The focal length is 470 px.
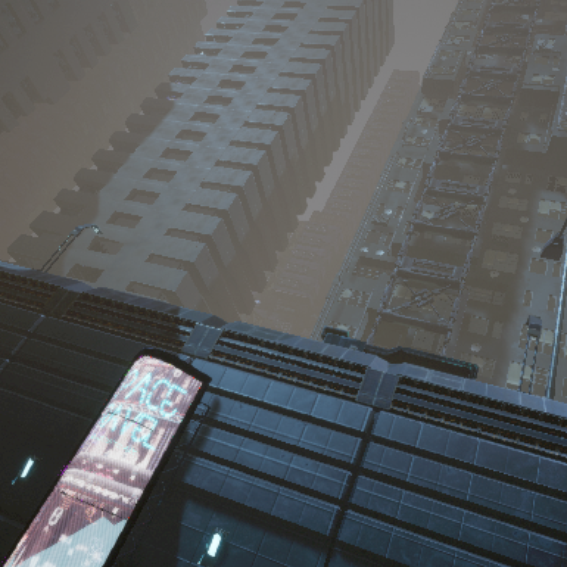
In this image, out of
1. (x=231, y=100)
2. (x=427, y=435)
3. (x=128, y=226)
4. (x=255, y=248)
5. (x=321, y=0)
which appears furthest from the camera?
(x=321, y=0)

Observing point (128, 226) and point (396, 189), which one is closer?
point (396, 189)

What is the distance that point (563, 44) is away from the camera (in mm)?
42926

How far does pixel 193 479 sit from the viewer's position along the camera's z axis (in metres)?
12.4

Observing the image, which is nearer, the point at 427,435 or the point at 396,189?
the point at 427,435

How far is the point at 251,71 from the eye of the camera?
2219 inches

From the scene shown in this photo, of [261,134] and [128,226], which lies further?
[261,134]

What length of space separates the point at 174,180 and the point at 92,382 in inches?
1283

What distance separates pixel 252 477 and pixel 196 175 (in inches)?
1442

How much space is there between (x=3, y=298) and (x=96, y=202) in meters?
28.1

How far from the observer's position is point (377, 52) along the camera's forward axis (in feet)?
233

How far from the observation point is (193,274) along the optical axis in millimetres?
39641

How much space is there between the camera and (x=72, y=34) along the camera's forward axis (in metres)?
62.9

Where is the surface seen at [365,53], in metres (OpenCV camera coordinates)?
(11.38, -30.27, 66.46)

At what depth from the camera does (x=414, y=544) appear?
10.3 m

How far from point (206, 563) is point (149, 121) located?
4850cm

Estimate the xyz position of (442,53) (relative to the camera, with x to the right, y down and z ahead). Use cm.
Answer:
(1597, -2244, 4850)

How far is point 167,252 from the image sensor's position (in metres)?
39.3

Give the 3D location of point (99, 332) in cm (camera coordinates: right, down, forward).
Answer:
(-609, 172, 1629)

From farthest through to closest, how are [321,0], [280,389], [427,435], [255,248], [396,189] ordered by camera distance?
[321,0] → [255,248] → [396,189] → [280,389] → [427,435]

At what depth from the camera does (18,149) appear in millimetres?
81619

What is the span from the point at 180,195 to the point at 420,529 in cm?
3773

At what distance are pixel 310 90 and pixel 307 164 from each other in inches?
290
